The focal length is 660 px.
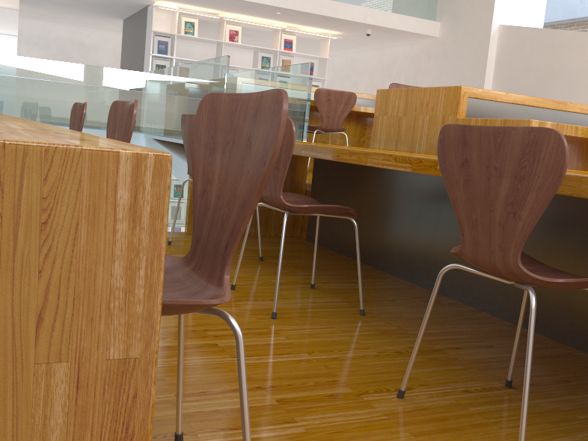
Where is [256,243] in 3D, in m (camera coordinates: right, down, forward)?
(-0.22, 0.13, 3.85)

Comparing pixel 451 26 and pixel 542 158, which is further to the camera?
pixel 451 26

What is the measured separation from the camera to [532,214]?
134 cm

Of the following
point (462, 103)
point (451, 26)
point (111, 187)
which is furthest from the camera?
point (451, 26)

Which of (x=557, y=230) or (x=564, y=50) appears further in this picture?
(x=564, y=50)

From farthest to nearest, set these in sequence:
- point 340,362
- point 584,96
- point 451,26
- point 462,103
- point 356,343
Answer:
point 451,26
point 584,96
point 462,103
point 356,343
point 340,362

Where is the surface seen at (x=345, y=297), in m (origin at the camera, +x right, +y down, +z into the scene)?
(0.21, 0.31, 2.72)

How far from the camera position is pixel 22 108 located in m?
3.43

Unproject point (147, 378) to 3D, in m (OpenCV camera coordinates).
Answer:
(-0.11, 0.12, 0.50)

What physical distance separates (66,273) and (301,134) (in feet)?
12.7

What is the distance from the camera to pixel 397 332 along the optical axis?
227 cm

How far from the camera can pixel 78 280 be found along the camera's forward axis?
463 mm

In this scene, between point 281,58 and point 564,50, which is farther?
point 281,58

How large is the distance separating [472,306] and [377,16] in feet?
24.7

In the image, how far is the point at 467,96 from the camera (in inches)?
128

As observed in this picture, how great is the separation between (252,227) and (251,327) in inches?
77.5

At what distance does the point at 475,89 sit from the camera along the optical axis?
3256 millimetres

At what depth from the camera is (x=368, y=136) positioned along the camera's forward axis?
249 inches

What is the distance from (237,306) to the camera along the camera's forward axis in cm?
241

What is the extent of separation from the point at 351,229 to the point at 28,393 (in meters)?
3.22

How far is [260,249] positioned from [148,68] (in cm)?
685

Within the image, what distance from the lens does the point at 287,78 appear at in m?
4.54

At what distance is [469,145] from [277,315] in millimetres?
1105
